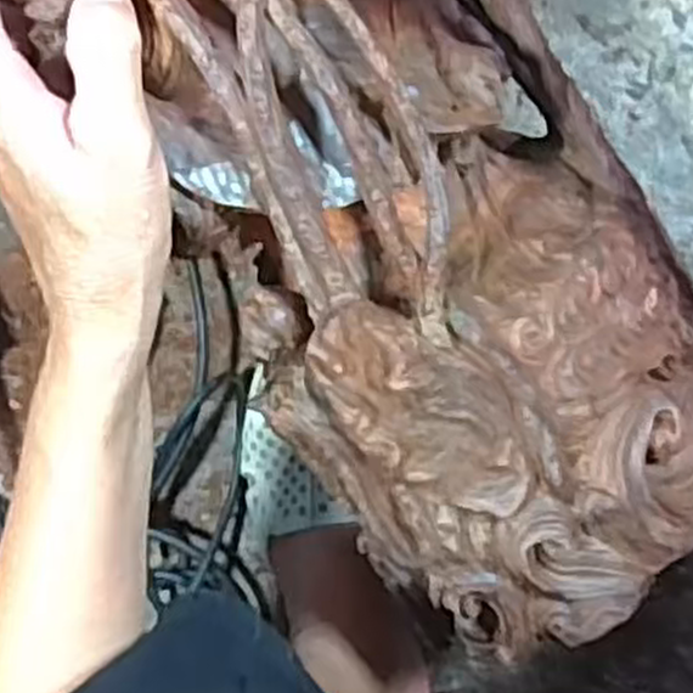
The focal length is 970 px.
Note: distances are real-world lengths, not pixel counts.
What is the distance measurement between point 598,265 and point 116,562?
0.217m

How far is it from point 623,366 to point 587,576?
3.38 inches

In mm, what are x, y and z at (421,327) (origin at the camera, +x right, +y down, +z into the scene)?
(28, -8, 358)

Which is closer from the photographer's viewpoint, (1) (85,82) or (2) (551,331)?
(1) (85,82)

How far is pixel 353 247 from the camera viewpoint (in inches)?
15.85

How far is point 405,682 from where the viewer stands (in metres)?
0.585

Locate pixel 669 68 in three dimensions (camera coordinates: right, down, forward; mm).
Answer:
(193, -166, 549)

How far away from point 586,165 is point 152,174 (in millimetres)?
200

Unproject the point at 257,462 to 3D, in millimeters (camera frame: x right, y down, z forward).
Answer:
(-52, 67, 605)

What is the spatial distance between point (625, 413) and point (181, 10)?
23.0cm

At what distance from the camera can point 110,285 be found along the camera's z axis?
33.9 cm

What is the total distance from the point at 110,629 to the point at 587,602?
7.24 inches

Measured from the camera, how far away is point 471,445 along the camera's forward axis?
0.375 m

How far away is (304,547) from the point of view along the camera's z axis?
59.2cm

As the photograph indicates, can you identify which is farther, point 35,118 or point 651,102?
point 651,102

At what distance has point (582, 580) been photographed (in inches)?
15.75

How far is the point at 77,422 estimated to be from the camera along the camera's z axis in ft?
1.179

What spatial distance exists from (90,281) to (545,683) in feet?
1.369

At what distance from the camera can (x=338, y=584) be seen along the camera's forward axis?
587 millimetres

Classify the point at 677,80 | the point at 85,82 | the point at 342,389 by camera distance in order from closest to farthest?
the point at 85,82
the point at 342,389
the point at 677,80

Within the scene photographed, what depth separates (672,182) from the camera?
55.9 centimetres

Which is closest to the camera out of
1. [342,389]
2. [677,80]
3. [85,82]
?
[85,82]
